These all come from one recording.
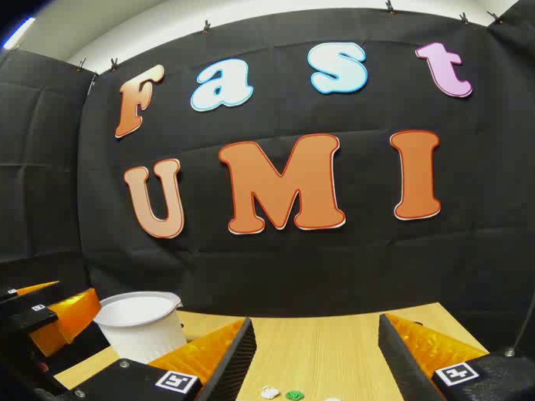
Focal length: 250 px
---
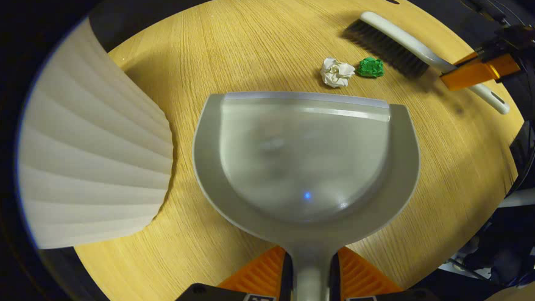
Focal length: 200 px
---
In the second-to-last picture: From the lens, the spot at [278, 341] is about sixty-seven centimetres away.
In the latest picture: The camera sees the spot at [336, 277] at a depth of eight centimetres.
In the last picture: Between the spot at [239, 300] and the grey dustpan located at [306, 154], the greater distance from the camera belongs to the grey dustpan located at [306, 154].
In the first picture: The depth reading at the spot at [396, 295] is seventy-three centimetres.
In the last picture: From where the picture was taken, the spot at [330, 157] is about fifteen centimetres away.
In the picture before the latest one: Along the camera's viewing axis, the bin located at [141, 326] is forty-one centimetres out.
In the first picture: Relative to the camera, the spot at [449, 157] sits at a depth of sixty-nine centimetres.
